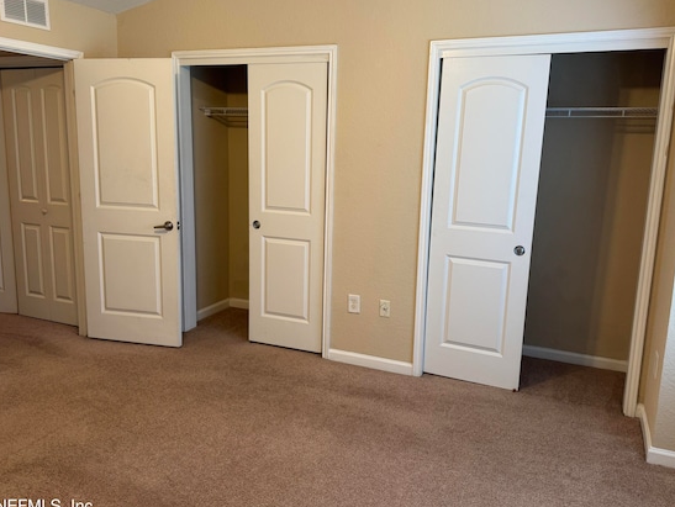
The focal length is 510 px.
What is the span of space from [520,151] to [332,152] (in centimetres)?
117

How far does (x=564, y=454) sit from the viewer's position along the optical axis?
8.41ft

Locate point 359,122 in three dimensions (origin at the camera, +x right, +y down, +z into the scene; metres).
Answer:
(0.14, -0.84, 3.26)

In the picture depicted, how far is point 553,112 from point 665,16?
0.86 m

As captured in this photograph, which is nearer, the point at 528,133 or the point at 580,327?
the point at 528,133

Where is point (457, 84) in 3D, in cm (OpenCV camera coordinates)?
(71, -101, 302)

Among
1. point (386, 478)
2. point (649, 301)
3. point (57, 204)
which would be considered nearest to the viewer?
point (386, 478)

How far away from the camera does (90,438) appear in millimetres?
2575

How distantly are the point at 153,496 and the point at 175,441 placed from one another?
42 cm

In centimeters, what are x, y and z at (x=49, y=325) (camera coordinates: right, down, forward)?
(-235, 58, 418)

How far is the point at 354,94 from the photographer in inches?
128

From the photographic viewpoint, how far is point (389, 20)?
121 inches

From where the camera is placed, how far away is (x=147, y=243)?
12.1 ft

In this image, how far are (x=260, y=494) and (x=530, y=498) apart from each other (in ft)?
3.76

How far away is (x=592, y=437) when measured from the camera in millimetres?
2721

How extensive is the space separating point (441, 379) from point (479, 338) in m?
0.37

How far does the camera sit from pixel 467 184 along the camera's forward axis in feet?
10.2

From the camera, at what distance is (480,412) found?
2.94 m

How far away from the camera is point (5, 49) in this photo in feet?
10.1

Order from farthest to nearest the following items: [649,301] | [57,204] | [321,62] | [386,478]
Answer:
1. [57,204]
2. [321,62]
3. [649,301]
4. [386,478]

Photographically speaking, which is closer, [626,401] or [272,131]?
[626,401]

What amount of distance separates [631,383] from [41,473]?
3047mm
